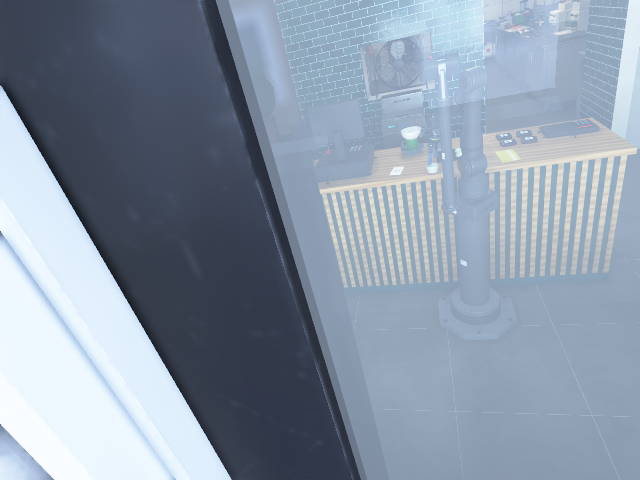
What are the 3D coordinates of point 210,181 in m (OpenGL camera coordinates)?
(-0.047, 0.025, -0.169)

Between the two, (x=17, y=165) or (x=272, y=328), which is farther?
(x=272, y=328)

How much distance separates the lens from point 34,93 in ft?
0.54

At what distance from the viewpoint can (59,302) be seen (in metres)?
0.18

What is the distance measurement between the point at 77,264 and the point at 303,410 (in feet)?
0.49

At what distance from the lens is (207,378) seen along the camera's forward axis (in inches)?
9.59

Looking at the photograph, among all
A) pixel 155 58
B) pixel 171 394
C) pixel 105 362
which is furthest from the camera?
pixel 171 394

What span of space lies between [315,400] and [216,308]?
83 millimetres

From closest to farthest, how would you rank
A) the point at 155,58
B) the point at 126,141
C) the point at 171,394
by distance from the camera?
the point at 155,58 → the point at 126,141 → the point at 171,394

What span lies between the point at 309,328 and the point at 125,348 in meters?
0.10

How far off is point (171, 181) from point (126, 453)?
16.0 centimetres

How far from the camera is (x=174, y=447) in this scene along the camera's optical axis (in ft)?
0.80

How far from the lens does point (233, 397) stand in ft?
0.82

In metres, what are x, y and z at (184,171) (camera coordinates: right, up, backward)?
(-0.058, 0.030, -0.169)

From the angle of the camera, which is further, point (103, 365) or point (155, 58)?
point (103, 365)

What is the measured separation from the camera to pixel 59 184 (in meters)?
0.19

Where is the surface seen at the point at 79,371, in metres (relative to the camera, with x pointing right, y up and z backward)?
(-0.121, -0.066, -0.198)

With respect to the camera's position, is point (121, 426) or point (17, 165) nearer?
point (17, 165)

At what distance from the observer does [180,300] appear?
21.2 cm

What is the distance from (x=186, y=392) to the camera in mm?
256

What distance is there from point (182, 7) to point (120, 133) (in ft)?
0.20

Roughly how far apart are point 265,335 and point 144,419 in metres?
0.09

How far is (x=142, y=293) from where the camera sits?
21.5 cm
